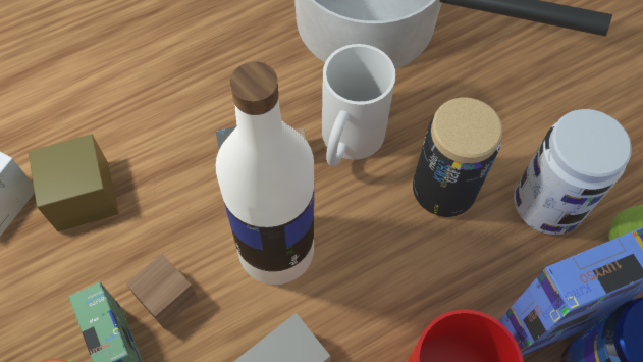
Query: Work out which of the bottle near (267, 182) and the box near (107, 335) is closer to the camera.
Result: bottle
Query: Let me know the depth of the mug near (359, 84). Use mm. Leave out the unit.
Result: 752
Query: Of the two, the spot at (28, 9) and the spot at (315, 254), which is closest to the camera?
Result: spot at (315, 254)
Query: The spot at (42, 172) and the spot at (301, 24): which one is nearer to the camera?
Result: spot at (42, 172)
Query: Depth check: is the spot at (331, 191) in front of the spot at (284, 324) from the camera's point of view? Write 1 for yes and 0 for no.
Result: 0
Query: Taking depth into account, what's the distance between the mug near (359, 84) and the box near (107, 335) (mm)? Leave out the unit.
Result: 352
